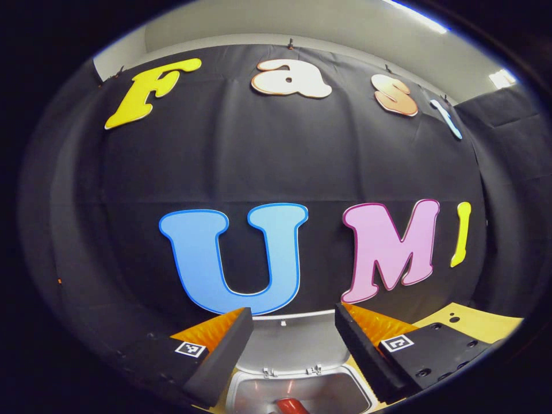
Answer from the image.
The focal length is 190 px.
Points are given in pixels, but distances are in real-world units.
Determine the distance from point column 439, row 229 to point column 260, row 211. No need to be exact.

approx. 572 mm

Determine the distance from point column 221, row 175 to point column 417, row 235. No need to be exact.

approx. 548 mm

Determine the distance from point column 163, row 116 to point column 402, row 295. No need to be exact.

approx. 920 mm

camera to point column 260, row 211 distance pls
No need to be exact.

approx. 377 mm

